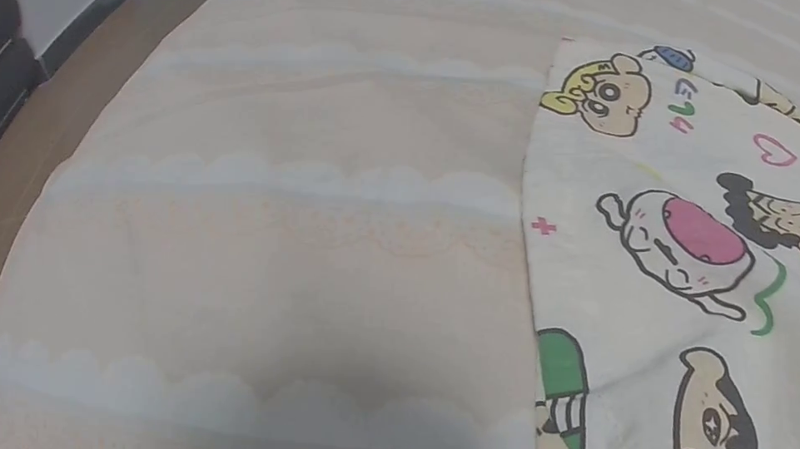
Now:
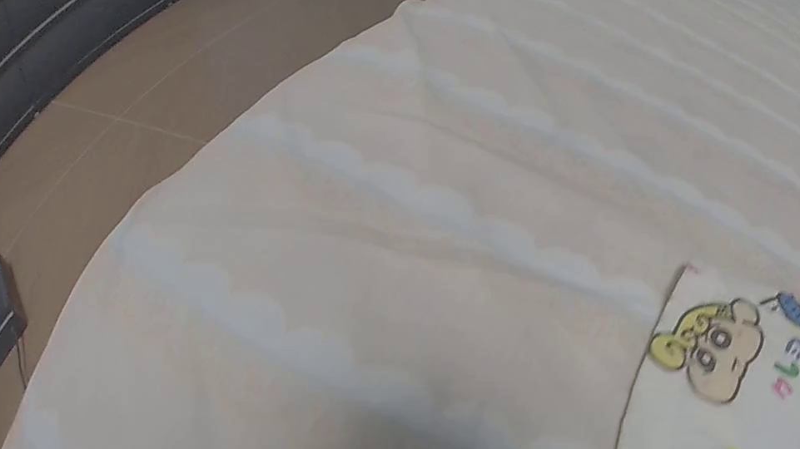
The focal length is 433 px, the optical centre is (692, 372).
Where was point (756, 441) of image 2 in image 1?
[663, 155]
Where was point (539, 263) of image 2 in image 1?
[424, 67]
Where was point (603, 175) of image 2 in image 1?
[471, 6]
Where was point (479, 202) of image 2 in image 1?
[362, 43]
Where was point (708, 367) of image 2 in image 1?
[602, 113]
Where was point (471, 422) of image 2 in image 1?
[381, 178]
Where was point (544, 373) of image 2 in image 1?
[444, 134]
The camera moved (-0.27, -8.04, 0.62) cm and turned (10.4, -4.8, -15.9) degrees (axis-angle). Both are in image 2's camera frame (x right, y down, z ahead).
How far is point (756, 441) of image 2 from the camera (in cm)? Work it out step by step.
Same point in image 1: (663, 155)
Lens distortion: too large to triangulate
Depth by eye ≈ 16.6 cm
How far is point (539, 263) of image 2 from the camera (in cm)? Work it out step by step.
Same point in image 1: (424, 67)
Lens distortion: too large to triangulate
Depth by eye ≈ 16.4 cm
